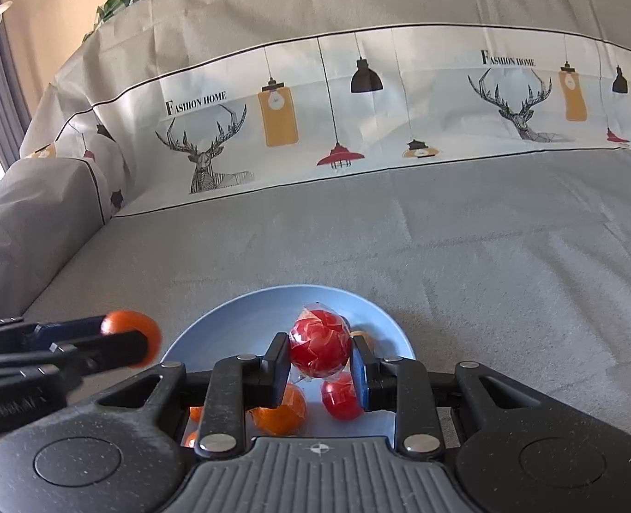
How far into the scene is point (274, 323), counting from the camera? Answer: Along the camera's viewing axis, point (274, 323) is 29.6 centimetres out.
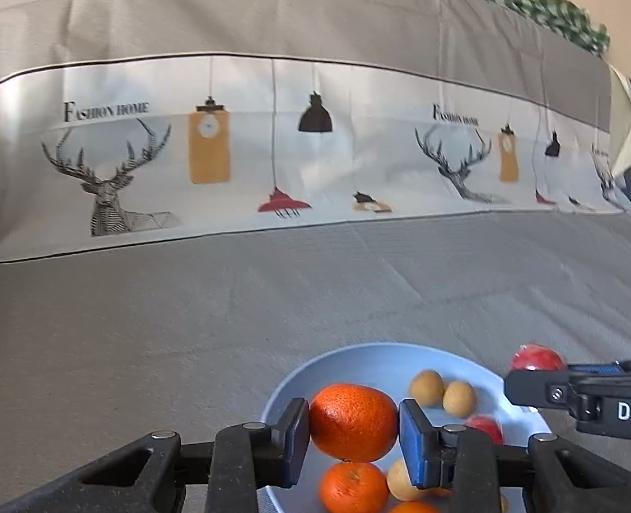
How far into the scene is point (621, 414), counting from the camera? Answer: Along the camera's viewing axis, point (621, 414) is 10.6 centimetres out.
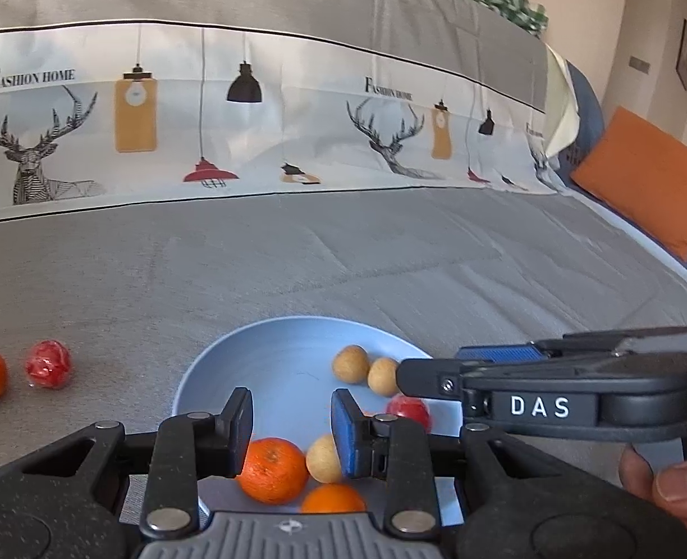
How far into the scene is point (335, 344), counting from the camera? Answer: Along the camera's viewing axis, point (335, 344) is 31.4 centimetres out.
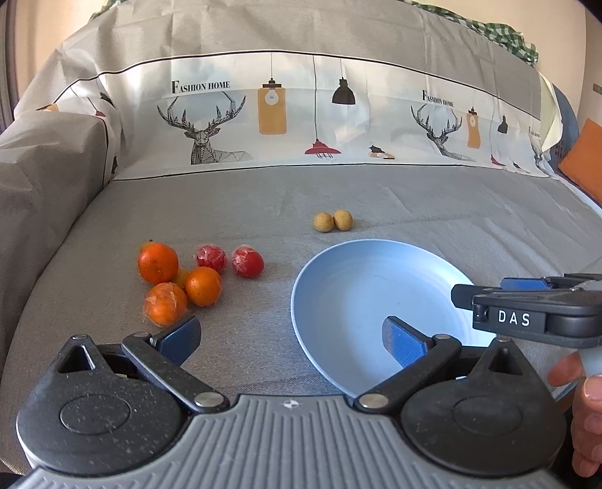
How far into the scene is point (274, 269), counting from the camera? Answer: Along the camera's viewing axis, point (274, 269) is 30.3 centimetres out.
